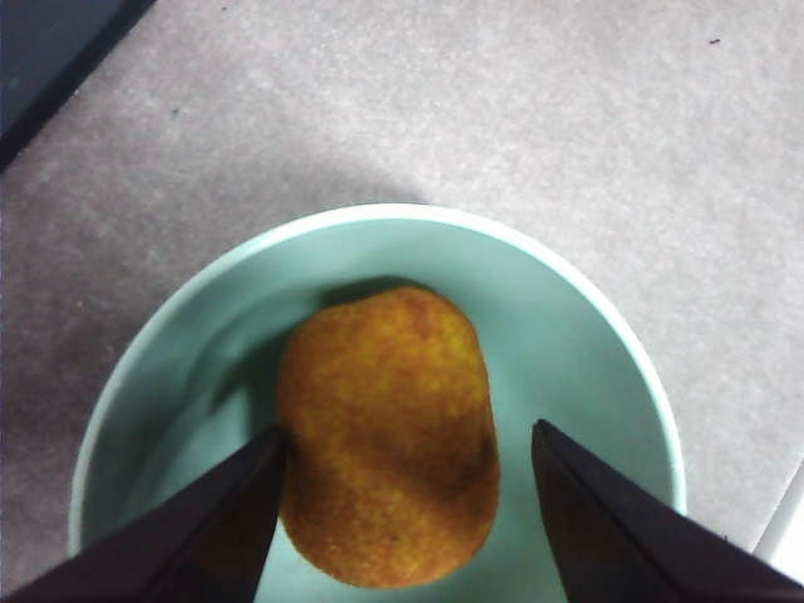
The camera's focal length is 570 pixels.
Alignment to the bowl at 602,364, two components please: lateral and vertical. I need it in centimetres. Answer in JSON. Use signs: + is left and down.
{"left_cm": -4.3, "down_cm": -1.1}
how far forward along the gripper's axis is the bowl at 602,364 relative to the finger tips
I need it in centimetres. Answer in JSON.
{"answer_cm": 1.4}
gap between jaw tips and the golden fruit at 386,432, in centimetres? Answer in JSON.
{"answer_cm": 0.9}
